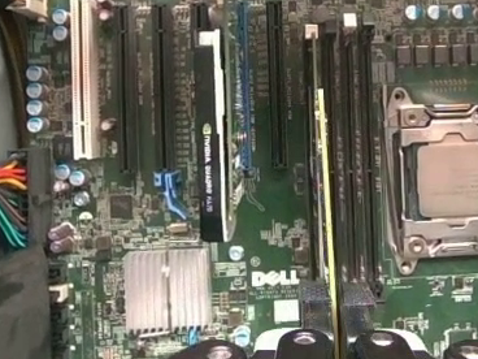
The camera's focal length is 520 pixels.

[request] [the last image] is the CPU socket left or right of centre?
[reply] right
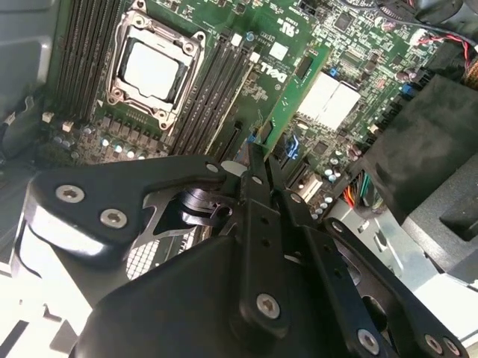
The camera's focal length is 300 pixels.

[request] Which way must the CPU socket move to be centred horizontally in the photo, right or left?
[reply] right
